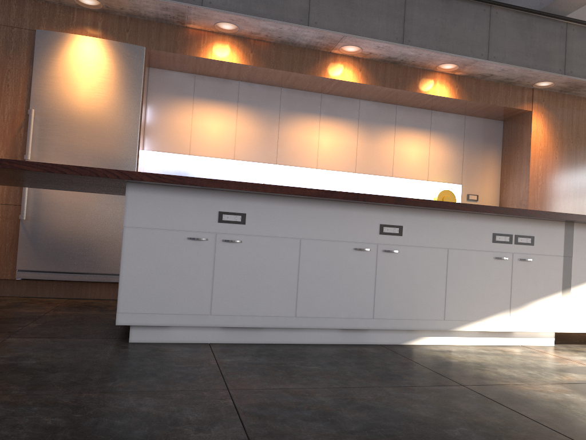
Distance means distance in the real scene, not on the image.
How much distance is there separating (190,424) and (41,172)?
169 cm

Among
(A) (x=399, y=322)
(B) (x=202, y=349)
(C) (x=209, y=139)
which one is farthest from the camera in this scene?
(C) (x=209, y=139)

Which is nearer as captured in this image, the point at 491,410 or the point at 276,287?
the point at 491,410

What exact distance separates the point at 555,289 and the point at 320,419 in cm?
256

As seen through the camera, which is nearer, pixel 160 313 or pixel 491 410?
pixel 491 410

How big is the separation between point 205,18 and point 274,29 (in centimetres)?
66

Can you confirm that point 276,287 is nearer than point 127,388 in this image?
No

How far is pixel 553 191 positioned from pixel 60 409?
598 cm

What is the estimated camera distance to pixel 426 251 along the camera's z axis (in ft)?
11.1

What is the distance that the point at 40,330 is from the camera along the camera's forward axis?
10.1ft

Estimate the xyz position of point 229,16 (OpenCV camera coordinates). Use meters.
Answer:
(-0.80, -2.00, 4.73)

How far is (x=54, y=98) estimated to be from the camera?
463 centimetres

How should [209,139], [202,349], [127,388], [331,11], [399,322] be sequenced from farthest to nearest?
[209,139] → [331,11] → [399,322] → [202,349] → [127,388]

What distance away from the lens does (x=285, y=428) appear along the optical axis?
1680mm

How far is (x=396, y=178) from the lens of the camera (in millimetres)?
6306

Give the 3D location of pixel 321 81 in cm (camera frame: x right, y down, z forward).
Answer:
(7, -164, 557)

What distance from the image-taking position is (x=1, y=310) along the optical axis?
3.75m

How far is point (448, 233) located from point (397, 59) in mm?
2815

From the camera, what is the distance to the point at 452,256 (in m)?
3.43

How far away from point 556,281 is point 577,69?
3.27 meters

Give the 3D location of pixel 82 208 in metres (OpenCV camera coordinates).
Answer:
(-2.14, -0.20, 4.67)

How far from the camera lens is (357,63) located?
5.54 meters

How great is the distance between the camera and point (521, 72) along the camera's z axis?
5676 millimetres
